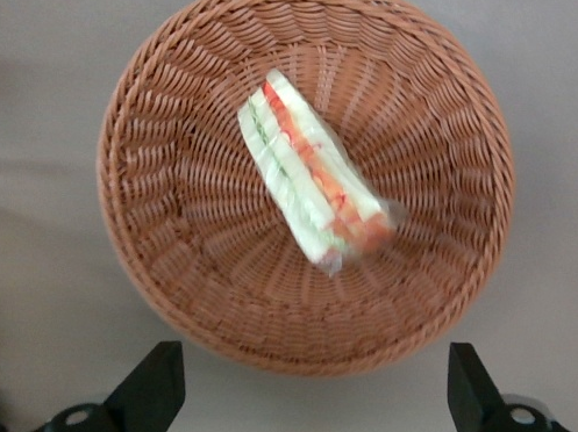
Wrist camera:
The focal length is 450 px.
tool-frame move to the basket at (154, 93) (cm; positive means right and down and forward)	[-12.5, -10.3, +16.8]
